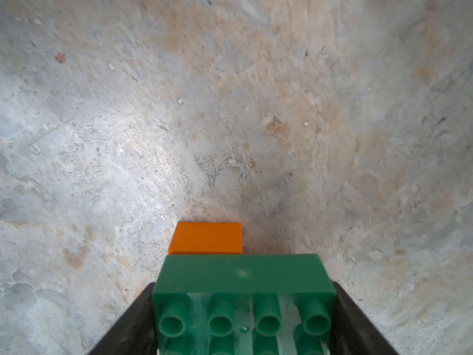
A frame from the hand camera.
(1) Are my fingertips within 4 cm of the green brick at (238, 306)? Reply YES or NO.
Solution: YES
